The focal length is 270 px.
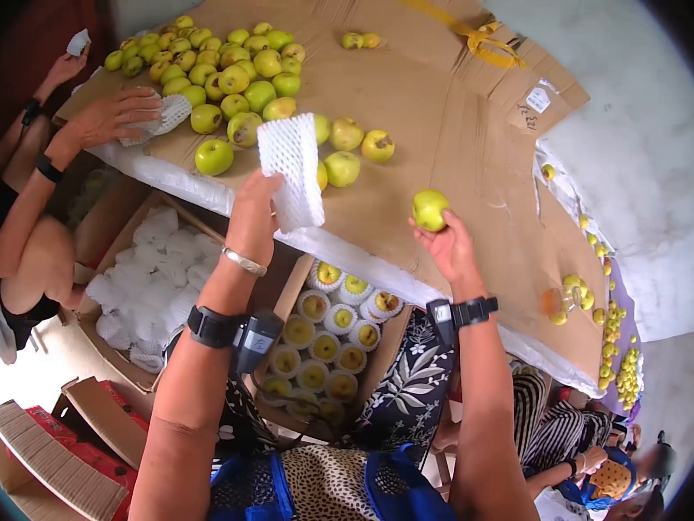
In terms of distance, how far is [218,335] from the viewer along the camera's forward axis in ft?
0.731

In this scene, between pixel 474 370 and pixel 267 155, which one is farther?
pixel 474 370

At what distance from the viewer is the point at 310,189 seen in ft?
0.905

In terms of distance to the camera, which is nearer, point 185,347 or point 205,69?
point 185,347

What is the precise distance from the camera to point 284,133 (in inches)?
9.95

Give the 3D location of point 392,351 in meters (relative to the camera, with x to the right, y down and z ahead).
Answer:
(0.106, 0.209, 0.584)

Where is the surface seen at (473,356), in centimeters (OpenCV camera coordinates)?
(17.8, 13.2, 32.6)

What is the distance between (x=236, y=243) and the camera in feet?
0.743

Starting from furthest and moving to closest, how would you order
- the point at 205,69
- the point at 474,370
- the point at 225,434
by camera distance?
the point at 205,69, the point at 474,370, the point at 225,434

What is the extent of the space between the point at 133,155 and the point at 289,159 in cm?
33.8

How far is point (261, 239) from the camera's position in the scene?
0.779ft

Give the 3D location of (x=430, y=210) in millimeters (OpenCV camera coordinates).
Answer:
(115, -69, 352)

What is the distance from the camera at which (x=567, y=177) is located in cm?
78.1

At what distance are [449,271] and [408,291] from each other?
0.090 metres

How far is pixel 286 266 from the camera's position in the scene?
670 mm

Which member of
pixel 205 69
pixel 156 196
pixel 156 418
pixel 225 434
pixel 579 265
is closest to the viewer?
pixel 156 418

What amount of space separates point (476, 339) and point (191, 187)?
0.491m

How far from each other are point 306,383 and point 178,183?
0.504 m

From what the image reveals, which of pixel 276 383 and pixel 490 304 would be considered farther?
pixel 276 383

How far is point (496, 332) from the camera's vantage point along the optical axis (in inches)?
12.71

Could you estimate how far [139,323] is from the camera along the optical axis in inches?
18.82

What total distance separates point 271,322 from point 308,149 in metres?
0.180

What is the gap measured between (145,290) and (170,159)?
0.304m
